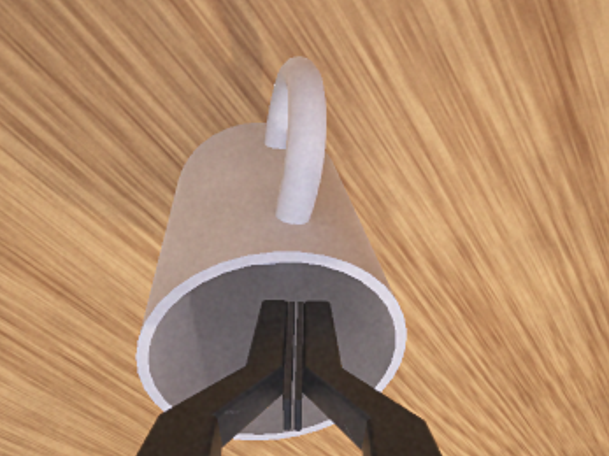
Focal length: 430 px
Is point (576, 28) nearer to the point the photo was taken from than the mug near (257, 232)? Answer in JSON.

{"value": false}

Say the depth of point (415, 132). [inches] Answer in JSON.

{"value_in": 7.5}

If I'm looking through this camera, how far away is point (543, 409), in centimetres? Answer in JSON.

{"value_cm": 32.8}

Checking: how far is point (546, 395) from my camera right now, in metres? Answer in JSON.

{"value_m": 0.319}

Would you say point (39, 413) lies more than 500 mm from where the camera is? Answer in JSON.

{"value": false}

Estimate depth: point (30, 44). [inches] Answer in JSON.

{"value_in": 6.0}

